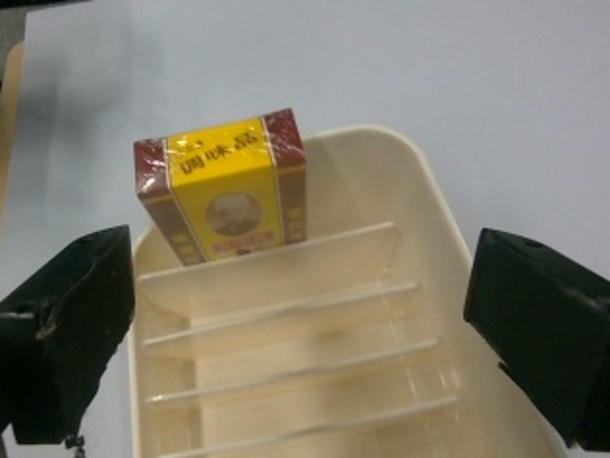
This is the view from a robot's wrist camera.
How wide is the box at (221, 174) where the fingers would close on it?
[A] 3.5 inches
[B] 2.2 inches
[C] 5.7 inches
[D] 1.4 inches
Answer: [B] 2.2 inches
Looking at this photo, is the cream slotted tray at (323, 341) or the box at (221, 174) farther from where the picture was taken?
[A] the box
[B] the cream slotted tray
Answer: [B] the cream slotted tray
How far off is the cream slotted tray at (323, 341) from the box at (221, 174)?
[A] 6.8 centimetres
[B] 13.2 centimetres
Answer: [B] 13.2 centimetres
